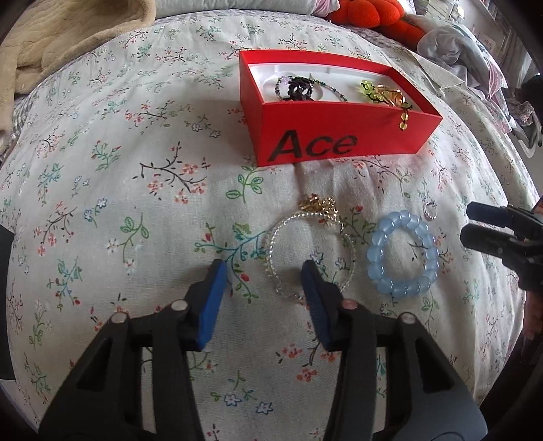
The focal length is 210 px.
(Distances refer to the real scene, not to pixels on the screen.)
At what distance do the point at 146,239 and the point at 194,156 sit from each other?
2.78 inches

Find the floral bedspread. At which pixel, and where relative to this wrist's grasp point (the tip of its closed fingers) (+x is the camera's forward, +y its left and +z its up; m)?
(136,170), offset (0.004, 0.094, 0.068)

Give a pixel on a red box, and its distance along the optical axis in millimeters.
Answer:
[339,136], 137 millimeters

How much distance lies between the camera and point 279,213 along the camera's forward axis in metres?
0.137

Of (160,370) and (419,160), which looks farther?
(419,160)

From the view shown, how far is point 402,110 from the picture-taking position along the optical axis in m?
0.115

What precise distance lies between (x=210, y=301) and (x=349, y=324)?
0.057 meters

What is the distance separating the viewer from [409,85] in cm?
15.0

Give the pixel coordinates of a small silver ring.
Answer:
(430, 211)

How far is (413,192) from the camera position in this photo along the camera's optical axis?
0.147 meters

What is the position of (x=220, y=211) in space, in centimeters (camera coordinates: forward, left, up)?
(13.2, 2.7, 0.2)

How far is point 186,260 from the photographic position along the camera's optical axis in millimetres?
117

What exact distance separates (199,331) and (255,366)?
0.049m

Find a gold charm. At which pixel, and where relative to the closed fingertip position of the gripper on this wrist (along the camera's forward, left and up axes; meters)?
(319, 206), offset (0.012, -0.040, 0.040)

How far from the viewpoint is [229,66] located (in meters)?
0.229

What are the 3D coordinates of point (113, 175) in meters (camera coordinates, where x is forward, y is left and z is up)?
(0.132, 0.116, 0.031)

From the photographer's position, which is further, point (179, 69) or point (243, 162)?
point (179, 69)

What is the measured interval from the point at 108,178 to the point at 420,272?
247mm

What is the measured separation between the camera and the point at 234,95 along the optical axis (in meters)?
0.187

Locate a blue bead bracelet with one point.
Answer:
[402, 253]

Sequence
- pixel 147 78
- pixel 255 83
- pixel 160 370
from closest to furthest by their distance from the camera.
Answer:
pixel 160 370 < pixel 255 83 < pixel 147 78

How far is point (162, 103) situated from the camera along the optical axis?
0.181 metres
